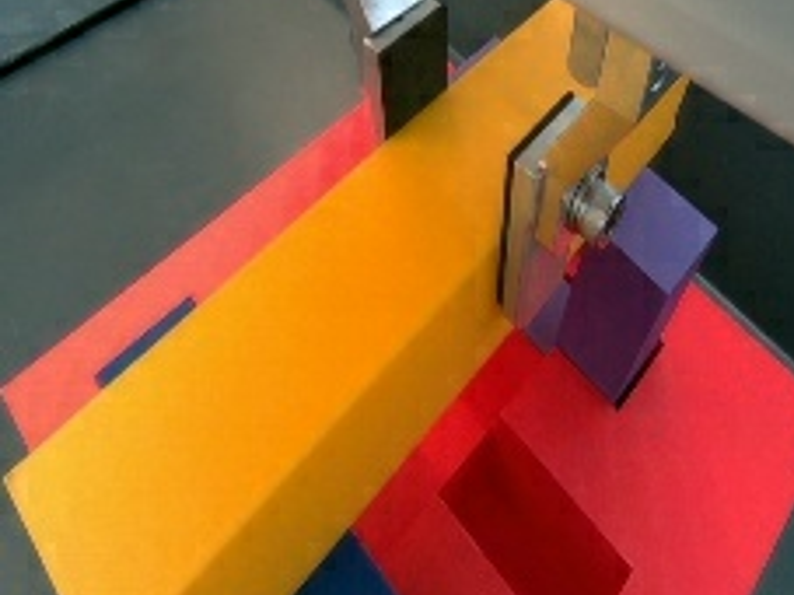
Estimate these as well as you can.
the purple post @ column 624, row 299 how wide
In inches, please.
1.2
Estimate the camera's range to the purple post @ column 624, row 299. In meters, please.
0.181
